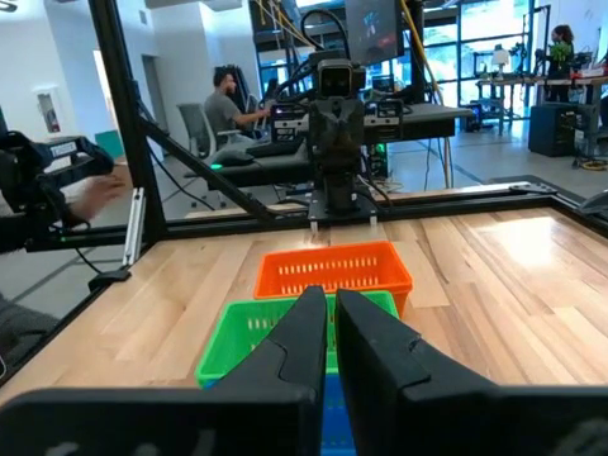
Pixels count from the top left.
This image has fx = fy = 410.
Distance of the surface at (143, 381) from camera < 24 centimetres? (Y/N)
N.
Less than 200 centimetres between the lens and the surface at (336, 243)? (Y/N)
Y.
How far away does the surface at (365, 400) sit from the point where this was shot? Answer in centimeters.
~8.2 centimetres.
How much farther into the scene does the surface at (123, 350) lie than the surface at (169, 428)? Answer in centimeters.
~41.2 centimetres.
